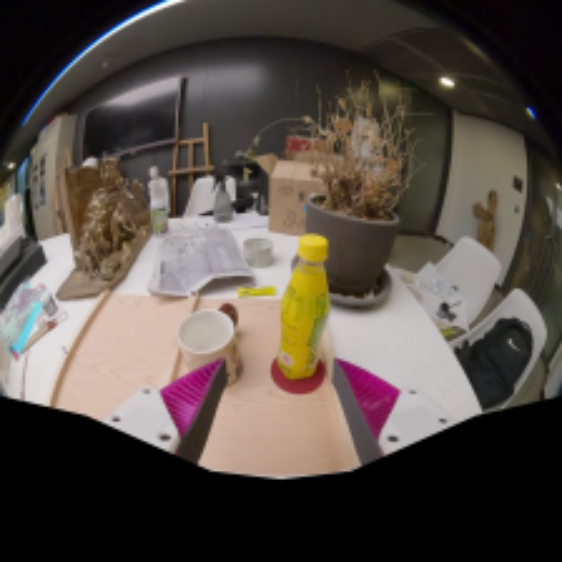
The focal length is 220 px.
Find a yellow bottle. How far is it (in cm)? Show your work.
Pixel: (304, 304)
Endpoints: (281, 302), (328, 311)
Apparent size = √((328 - 281)² + (311 - 302)²) = 48 px
Actual size ≈ 5.6 cm
Depth = focal length · actual size / apparent size = 220 · 5.6 / 48 = 25.7 cm
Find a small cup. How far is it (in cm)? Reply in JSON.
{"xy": [206, 337], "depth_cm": 33.6}
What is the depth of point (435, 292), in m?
1.016
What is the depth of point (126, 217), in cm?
60.5
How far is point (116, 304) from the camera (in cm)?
43.4
